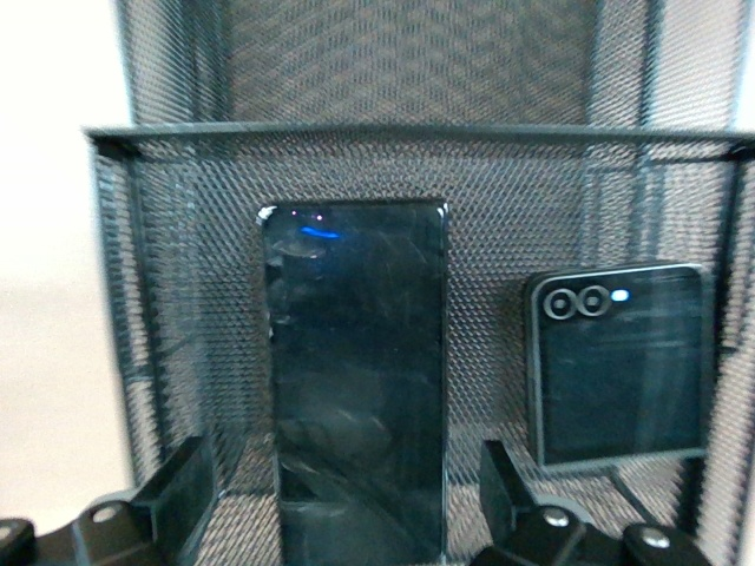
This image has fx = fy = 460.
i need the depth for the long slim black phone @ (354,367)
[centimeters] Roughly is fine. 18 cm.
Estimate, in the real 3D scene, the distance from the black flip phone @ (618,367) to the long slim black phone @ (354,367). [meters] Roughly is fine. 0.11 m.
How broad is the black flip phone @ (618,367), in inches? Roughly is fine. 3 in.
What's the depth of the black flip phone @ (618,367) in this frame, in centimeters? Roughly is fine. 18 cm.
